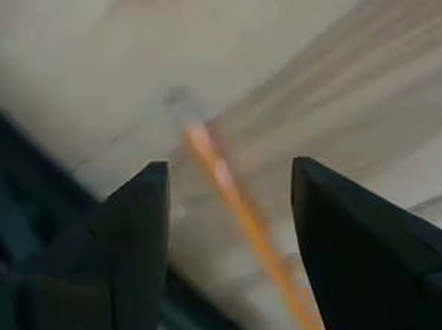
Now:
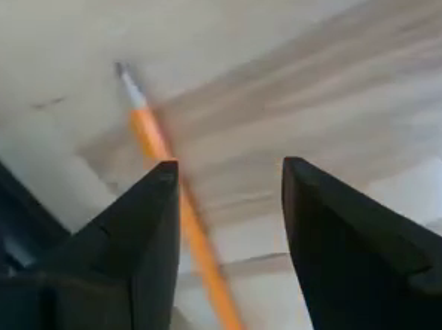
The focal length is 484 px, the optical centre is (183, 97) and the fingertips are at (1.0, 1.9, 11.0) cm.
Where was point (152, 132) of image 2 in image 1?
[203, 148]
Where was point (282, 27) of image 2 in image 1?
[292, 42]
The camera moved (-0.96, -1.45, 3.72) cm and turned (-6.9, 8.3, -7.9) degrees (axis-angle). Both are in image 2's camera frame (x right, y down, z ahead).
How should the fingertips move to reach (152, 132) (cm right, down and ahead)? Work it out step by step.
In image 1: (203, 148)
Lens distortion: small
Without the rotation = (203, 148) rotated by (6.9, -8.3, 7.9) degrees = (130, 87)
Disparity in y = 87 - 132 = -45 px
Pixels from centre = 87 - 97 = -10 px
Depth = (focal length * move down - pixels from centre * move ahead) / disparity = (484 * (-1.45) - (-10) * 3.72) / (-45) = (-701.8 - (-37.2)) / (-45) = -664.6 / (-45) = 14.8 cm
Right of the camera = (x - centre x) * depth / focal length = (152 - 183) * 14.8 / 484 = -0.9 cm
Down from the camera = (y - centre y) * depth / focal length = (132 - 97) * 14.8 / 484 = 1.1 cm
Offset = (right, down, depth) - fingertips = (-0.9, 1.1, 14.8) - (1.0, 1.9, 11.0) = (-1.9, -0.8, 3.8) cm
Is that point where the fingertips would close? no
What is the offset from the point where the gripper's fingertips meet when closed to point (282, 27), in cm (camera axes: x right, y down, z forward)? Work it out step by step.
In image 1: (292, 42)
Lens distortion: small
Without the rotation = (292, 42) rotated by (6.9, -8.3, 7.9) degrees = (232, -5)
Disparity in x = 232 - 282 = -50 px
Pixels from centre = 232 - 183 = 49 px
Depth = (focal length * move right - pixels from centre * move ahead) / disparity = (484 * (-0.96) - 49 * 3.72) / (-50) = (-464.64 - 182.28) / (-50) = -646.92 / (-50) = 12.9 cm
Right of the camera = (x - centre x) * depth / focal length = (282 - 183) * 12.9 / 484 = 2.6 cm
Down from the camera = (y - centre y) * depth / focal length = (27 - 97) * 12.9 / 484 = -1.9 cm
Offset = (right, down, depth) - fingertips = (2.6, -1.9, 12.9) - (1.0, 1.9, 11.0) = (1.6, -3.8, 1.9) cm
Is that point where the fingertips would close? no
